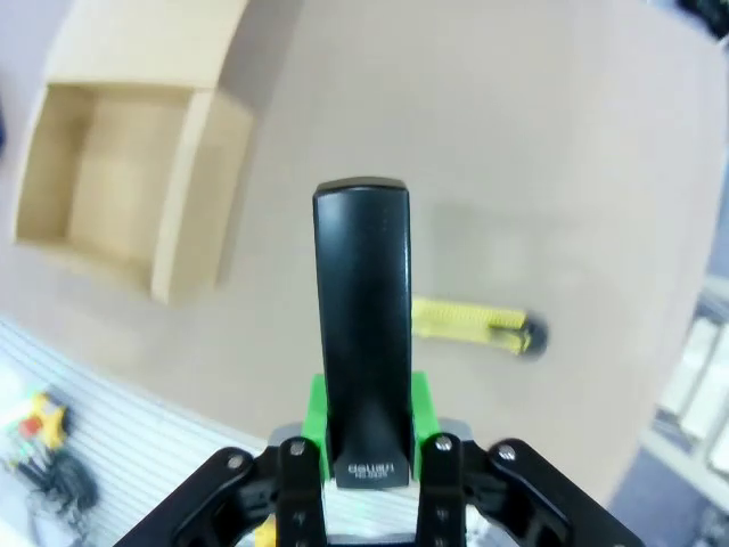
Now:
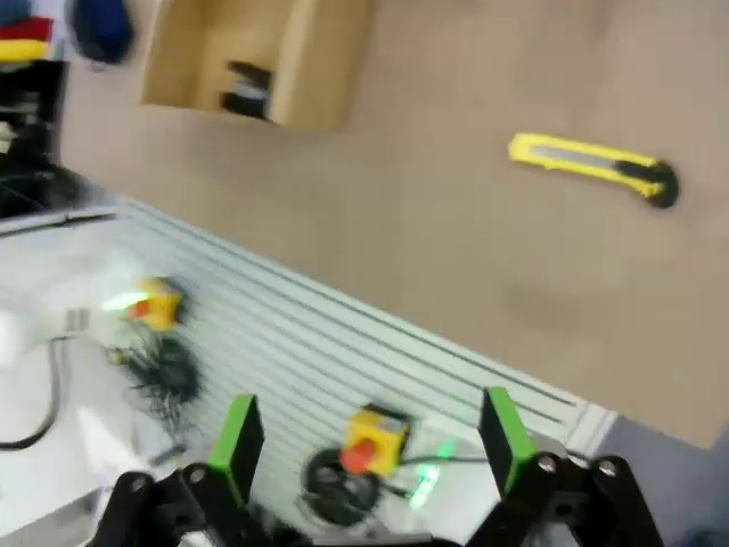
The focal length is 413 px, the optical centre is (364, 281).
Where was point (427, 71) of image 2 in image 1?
[308, 235]
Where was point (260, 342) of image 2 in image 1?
[152, 460]
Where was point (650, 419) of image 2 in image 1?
hidden
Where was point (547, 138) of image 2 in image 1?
[424, 306]
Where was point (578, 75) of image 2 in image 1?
[456, 243]
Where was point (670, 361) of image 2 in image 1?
hidden
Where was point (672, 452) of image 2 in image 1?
hidden
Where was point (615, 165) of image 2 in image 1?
[488, 328]
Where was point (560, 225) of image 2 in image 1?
[436, 381]
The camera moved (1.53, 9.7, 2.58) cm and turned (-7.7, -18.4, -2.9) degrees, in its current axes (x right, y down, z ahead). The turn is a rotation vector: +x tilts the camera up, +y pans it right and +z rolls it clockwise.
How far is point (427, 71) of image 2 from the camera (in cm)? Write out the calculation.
In image 1: (308, 235)
Lens distortion: too large to triangulate
Estimated depth ~ 33.5 cm
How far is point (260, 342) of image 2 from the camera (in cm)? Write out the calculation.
In image 1: (152, 460)
Lens distortion: too large to triangulate
Estimated depth ~ 68.2 cm
